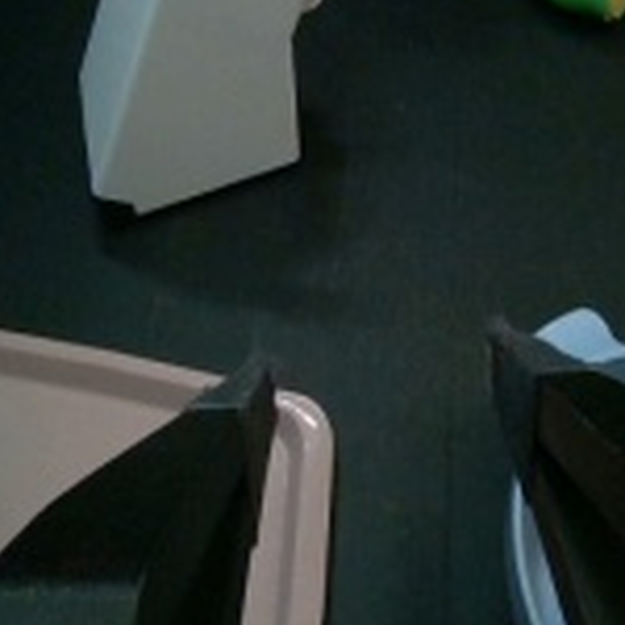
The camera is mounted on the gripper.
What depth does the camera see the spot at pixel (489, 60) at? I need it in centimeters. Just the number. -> 41
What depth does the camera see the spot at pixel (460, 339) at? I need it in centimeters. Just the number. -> 33
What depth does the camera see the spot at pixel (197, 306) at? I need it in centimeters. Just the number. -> 34
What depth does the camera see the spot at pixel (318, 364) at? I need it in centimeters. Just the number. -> 32
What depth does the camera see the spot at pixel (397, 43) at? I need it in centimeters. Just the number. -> 42
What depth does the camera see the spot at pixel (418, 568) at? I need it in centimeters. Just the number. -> 28
